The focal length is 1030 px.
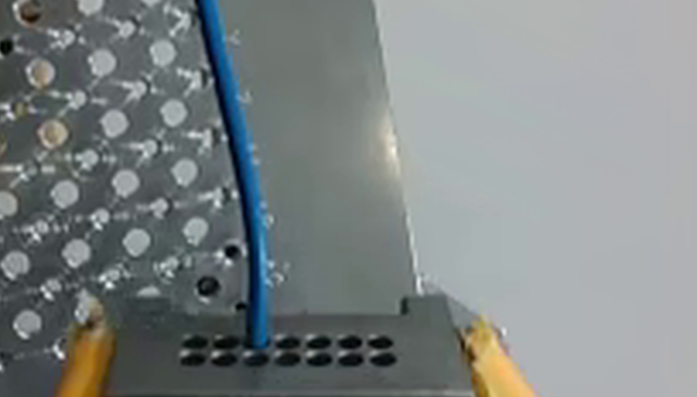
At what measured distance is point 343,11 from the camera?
34.3cm

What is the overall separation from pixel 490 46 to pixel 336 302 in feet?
0.360

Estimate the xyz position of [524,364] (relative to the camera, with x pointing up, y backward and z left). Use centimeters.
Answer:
(-6.2, -38.8, -6.5)

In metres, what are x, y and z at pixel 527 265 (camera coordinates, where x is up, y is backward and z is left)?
(-0.025, -0.385, -0.066)

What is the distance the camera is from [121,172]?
0.331 m

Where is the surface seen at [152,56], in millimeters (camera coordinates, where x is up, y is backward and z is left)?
(46, -332, 64)

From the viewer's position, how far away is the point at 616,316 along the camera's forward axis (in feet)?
1.304

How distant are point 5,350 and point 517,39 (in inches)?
8.28

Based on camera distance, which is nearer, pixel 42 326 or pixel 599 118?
pixel 42 326

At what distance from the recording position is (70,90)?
32.6 centimetres

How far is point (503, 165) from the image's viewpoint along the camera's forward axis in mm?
381

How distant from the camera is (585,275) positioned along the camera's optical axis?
392 millimetres

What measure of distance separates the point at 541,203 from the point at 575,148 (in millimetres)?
24

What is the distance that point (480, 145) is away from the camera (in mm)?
378

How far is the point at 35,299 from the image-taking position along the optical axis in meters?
0.328

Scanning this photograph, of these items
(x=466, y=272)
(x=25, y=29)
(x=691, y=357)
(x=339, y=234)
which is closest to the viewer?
(x=25, y=29)

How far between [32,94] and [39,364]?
8.8 cm

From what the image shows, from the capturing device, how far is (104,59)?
1.080ft

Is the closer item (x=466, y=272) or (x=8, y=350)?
(x=8, y=350)

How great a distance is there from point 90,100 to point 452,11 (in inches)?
5.25

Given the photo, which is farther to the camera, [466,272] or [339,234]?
[466,272]

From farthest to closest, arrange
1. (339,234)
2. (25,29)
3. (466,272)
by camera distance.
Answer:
(466,272)
(339,234)
(25,29)
